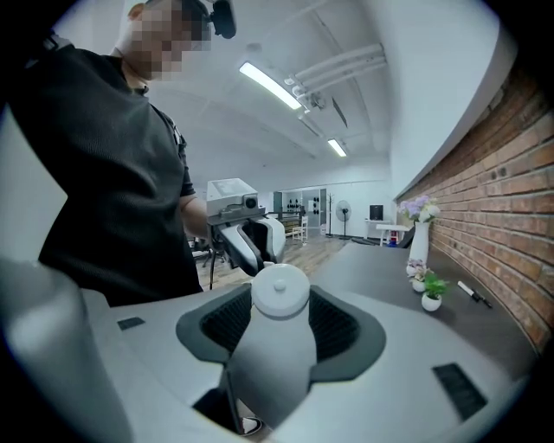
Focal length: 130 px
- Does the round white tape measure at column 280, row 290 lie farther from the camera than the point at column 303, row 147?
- no
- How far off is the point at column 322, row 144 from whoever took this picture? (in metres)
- approx. 3.802 m
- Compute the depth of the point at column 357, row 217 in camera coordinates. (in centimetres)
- approx. 428.2 cm
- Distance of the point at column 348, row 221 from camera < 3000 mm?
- no
